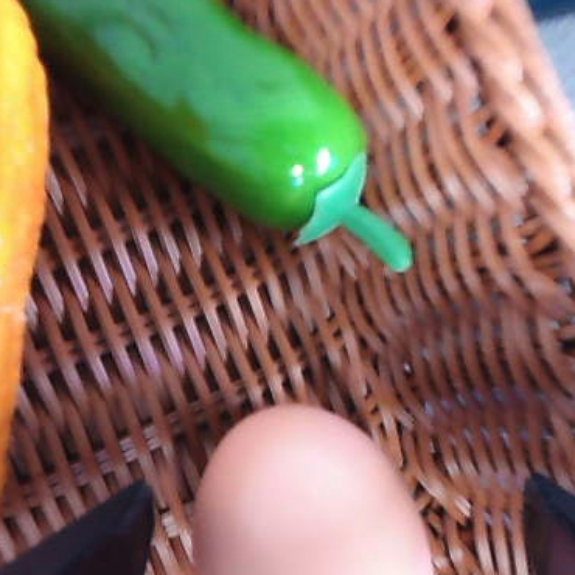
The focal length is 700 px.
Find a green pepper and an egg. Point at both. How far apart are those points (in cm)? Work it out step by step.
Green pepper: pixel (230, 104), depth ≈ 13.0 cm
Egg: pixel (314, 566), depth ≈ 12.4 cm
Difference across the image ≈ 8.4 cm
Depth difference = 13.0 - 12.4 = 0.6 cm
Distance = √(difference across the image² + depth difference²) = √(8.4² + 0.6²) = 8.4 cm
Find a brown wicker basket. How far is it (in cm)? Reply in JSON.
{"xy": [510, 358], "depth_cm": 14.1}
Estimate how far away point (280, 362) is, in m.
0.16
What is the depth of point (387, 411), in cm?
16.8
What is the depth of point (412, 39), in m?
0.13
